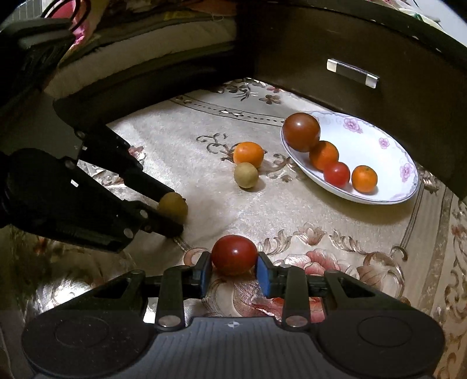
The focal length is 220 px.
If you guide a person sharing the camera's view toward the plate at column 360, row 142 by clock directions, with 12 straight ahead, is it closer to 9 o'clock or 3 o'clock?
3 o'clock

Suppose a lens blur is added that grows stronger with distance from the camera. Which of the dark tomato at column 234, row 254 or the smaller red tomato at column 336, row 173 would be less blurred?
The dark tomato

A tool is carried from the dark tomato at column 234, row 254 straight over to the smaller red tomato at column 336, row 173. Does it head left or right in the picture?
Right

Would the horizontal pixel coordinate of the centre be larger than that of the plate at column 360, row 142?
No

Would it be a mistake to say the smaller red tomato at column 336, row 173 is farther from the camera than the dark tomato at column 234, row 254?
No

